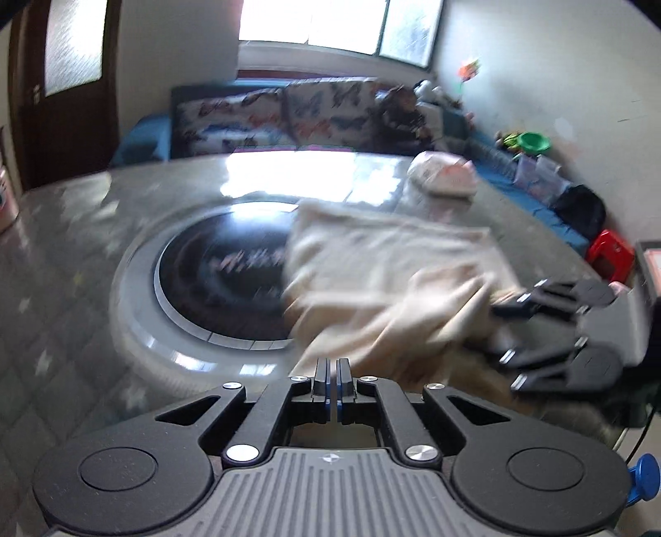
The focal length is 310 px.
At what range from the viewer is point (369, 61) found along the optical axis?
7.369ft

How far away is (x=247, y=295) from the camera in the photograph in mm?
278

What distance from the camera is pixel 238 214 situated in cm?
38.1

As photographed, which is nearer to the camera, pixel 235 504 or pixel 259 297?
pixel 235 504

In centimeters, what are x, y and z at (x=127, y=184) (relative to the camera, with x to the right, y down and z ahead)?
(-35.0, -18.0, 41.4)

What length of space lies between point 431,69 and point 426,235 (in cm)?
324.1

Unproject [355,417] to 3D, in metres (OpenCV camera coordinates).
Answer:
(0.008, 0.044, 0.100)

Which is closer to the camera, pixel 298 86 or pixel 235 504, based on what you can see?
pixel 235 504

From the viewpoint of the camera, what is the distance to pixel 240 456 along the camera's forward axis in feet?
0.185

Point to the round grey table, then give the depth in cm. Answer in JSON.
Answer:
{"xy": [74, 256], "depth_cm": 27.0}

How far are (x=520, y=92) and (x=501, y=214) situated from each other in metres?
2.218

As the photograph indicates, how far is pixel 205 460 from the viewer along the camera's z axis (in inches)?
2.06

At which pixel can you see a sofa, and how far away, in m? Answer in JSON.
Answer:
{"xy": [298, 116], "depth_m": 1.637}

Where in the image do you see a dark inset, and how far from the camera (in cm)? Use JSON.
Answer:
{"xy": [231, 273], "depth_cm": 29.7}

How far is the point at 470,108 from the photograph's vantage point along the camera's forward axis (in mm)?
2273

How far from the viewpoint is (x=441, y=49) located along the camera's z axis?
2.308 metres

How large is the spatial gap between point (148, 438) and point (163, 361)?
17.6 cm

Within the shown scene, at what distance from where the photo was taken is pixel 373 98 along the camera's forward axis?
1731 millimetres

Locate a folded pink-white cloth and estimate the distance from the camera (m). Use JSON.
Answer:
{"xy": [446, 178], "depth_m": 0.520}

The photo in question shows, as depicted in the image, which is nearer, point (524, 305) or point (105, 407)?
point (105, 407)

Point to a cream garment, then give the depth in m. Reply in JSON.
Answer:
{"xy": [388, 264], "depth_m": 0.326}

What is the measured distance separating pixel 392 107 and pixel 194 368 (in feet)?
6.692
